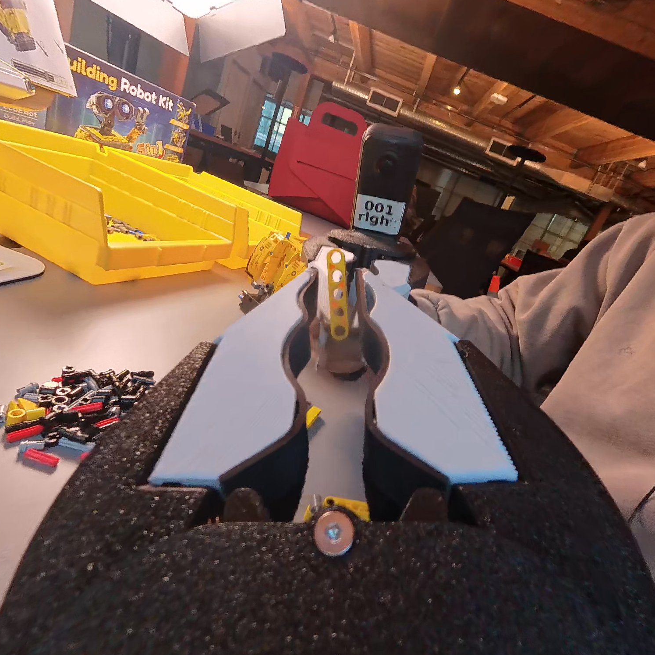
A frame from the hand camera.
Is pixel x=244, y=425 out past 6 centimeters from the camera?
yes

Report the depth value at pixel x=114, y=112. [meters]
~0.584 meters

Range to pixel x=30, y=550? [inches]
~2.3 inches

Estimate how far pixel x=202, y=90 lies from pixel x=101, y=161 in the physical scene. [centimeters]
~321.6 centimeters

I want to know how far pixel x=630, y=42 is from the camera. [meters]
~2.899 meters

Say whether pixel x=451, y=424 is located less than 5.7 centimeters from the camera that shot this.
no

